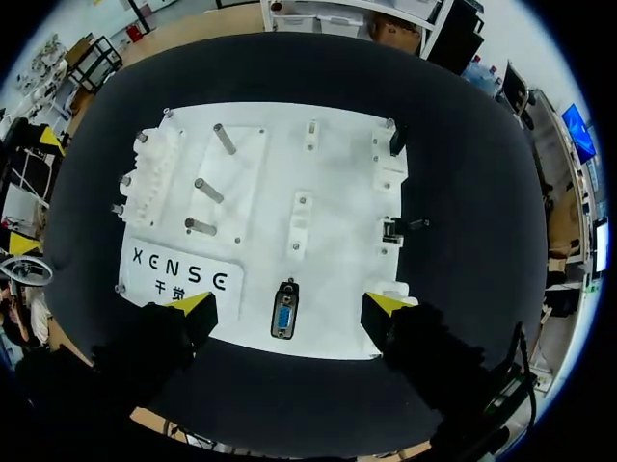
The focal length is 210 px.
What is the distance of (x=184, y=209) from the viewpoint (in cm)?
18.0

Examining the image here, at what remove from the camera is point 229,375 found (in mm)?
156

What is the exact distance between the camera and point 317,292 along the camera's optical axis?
16.4 centimetres

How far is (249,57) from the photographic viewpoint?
0.754 ft

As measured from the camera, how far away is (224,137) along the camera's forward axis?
0.154m

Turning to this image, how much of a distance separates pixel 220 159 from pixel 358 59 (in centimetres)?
25.6

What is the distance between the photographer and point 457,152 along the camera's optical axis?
0.192m

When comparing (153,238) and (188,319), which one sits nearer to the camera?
(188,319)

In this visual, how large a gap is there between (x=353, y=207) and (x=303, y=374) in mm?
165

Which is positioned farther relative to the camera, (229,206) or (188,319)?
(229,206)

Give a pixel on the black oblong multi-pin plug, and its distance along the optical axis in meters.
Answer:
[285,311], 0.120 meters

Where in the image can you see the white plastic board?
(336, 172)

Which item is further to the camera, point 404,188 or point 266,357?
point 404,188

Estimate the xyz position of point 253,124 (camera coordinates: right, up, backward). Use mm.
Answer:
(-47, 108, -196)

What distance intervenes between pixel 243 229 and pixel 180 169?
103 mm

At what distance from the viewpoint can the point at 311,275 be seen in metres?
0.166

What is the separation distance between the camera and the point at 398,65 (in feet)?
0.728

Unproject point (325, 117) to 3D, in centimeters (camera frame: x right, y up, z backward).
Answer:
(3.0, 11.4, -19.5)

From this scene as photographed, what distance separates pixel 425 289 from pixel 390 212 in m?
0.087
